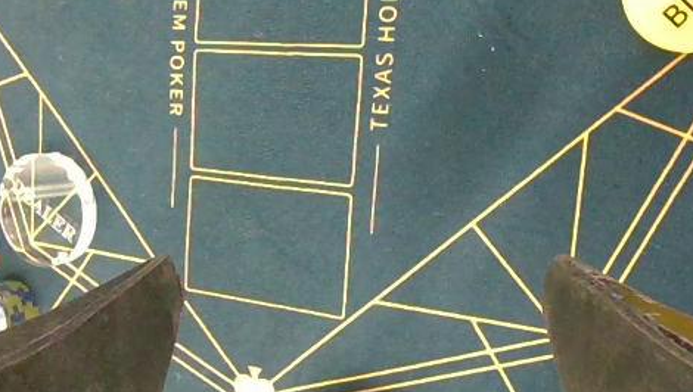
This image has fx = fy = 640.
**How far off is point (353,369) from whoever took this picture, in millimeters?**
Approximately 303 millimeters.

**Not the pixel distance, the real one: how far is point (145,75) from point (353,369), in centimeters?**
Approximately 18.1 centimeters.

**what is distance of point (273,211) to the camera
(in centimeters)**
Approximately 31.0 centimeters.

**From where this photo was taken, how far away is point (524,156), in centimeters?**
Approximately 26.3 centimeters.

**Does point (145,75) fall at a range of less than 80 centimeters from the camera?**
Yes.

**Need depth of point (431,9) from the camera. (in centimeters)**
Approximately 27.2 centimeters.

